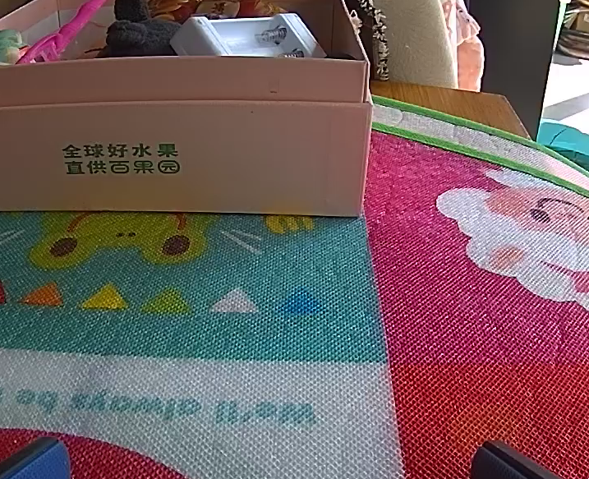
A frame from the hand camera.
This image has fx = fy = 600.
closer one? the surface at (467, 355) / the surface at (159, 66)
surface at (467, 355)

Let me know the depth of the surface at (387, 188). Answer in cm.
28.3

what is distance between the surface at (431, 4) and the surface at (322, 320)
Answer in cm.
31.8

